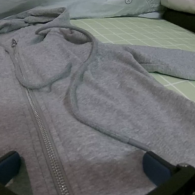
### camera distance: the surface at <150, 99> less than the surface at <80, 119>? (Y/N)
N

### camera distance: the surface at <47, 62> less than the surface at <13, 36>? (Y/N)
Y

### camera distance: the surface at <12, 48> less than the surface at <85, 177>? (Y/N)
N

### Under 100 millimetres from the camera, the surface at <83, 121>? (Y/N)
N

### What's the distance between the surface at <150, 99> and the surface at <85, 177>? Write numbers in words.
one hundred thirteen millimetres

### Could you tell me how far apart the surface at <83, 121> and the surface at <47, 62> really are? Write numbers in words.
one hundred twenty-two millimetres

